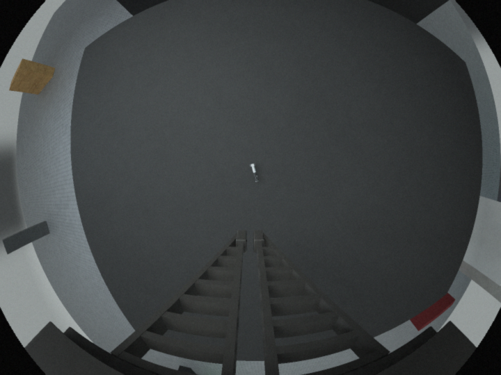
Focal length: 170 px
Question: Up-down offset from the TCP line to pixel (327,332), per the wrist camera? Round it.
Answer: In the gripper frame, the vertical correction needed to align with pixel (327,332) is 10 inches down.

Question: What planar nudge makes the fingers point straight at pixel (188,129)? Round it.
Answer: The planar move that aligns the end effector with pixel (188,129) is 3 inches to the left and 3 inches up.

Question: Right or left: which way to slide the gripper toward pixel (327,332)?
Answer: Measured against the claw, pixel (327,332) lies right.

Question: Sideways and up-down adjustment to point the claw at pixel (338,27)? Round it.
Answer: The planar move that aligns the end effector with pixel (338,27) is 5 inches to the right and 9 inches up.

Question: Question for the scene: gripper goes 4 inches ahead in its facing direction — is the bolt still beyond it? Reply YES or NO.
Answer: NO.

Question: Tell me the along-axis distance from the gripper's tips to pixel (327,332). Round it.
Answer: The fingertips would draw even with pixel (327,332) after a forward move of 2 inches.

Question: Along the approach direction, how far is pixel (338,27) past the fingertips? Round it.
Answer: The approach depth from the fingertips to pixel (338,27) is about 2 inches.

